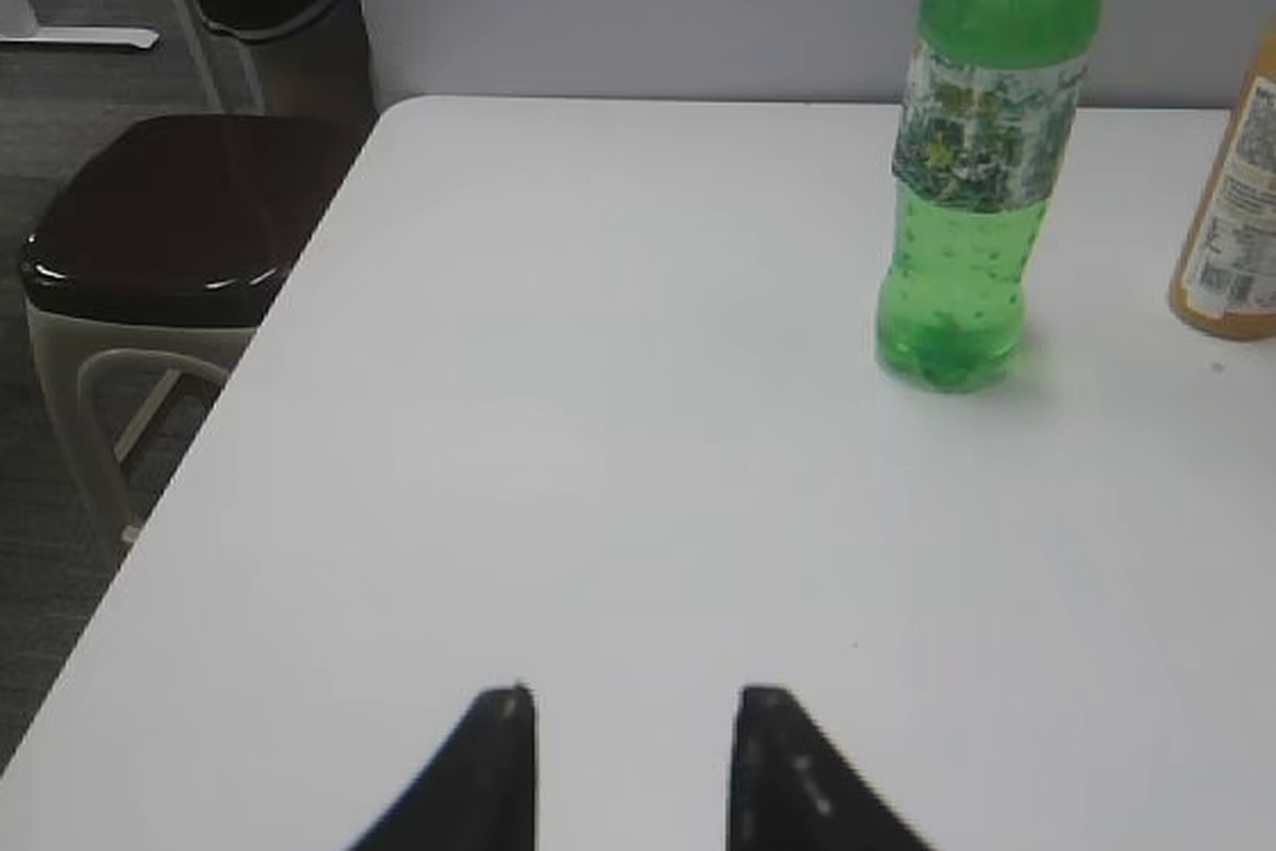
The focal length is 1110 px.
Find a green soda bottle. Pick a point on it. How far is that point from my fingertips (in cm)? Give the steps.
Where the fingertips would meet: pixel (630, 776), depth: about 12.0 cm
Green soda bottle: pixel (1008, 28), depth: about 36.7 cm
Forward = object depth - fingertip depth = 36.7 - 12.0 = 24.7 cm
Right of the fingertips: about 12.8 cm
Down from the fingertips: about -17.8 cm
Distance = sqrt(forward^2 + right^2 + down^2) = sqrt(24.7^2 + 12.8^2 + (-17.8)^2) = 33.0 cm
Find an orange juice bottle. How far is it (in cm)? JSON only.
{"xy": [1256, 235], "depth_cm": 45.2}
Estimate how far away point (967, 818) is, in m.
0.347
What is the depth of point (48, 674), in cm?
123.3
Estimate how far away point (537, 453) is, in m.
0.465
